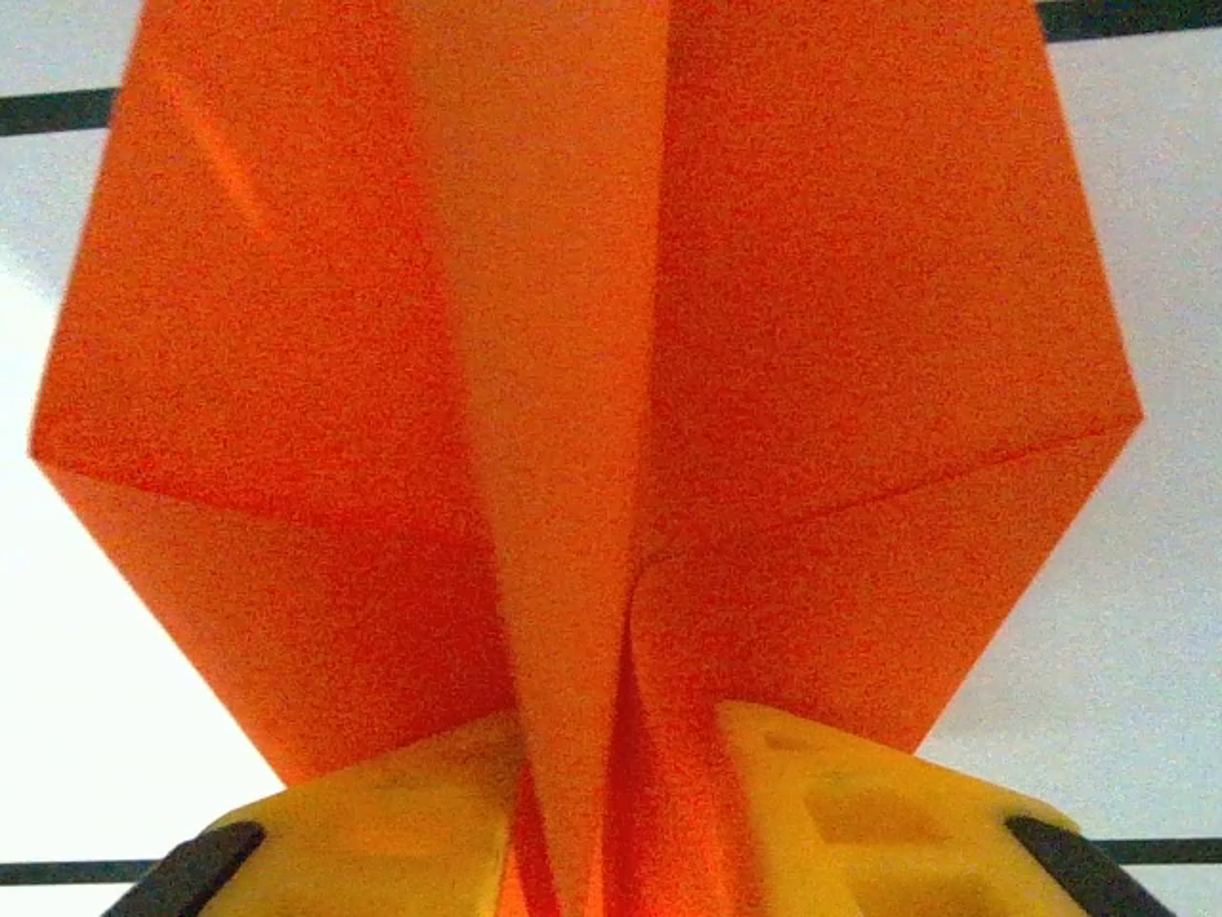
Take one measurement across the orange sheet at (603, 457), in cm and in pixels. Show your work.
Real size ≈ 12.5 cm
Edges: (37, 457), (1112, 457)
Size in pixels = 1112 - 37 = 1075 px
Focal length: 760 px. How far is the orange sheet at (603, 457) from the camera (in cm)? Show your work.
Depth = focal length × real size / size in pixels = 760 × 12.5 / 1075 = 8.8 cm
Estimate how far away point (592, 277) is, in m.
0.080
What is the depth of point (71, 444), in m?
0.088
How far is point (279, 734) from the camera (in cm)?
9.2
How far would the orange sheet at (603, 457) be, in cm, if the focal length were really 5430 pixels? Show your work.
Depth = focal length × real size / size in pixels = 5430 × 12.5 / 1075 = 63.1 cm
